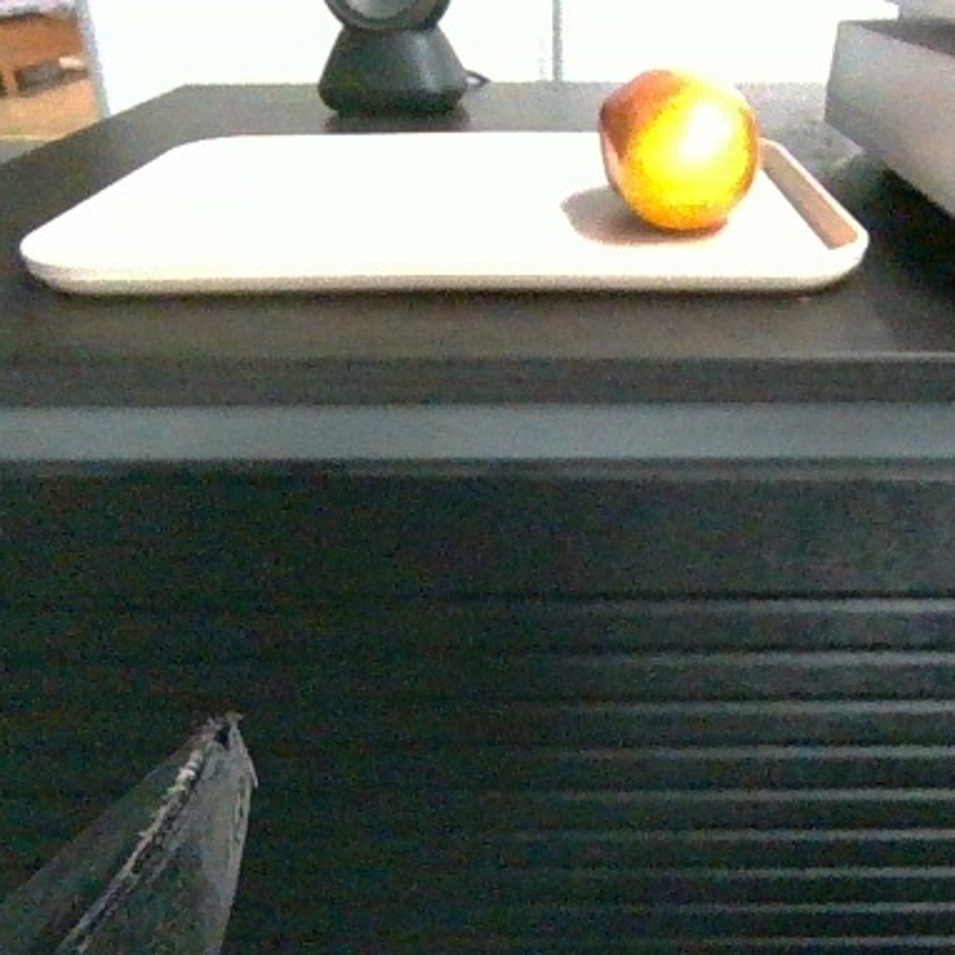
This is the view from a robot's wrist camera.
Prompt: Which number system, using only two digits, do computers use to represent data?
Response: The binary system.

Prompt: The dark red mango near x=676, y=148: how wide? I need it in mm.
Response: 60 millimetres

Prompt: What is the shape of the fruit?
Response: Roughly round.

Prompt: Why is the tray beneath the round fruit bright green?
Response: The tray is not bright green; it is a pale, whitish colour.

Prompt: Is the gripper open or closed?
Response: This cannot be determined with certainty, as only one dark, pointed tip is visible at the lower left.

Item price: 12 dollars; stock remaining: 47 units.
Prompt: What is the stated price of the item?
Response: 12 dollars.

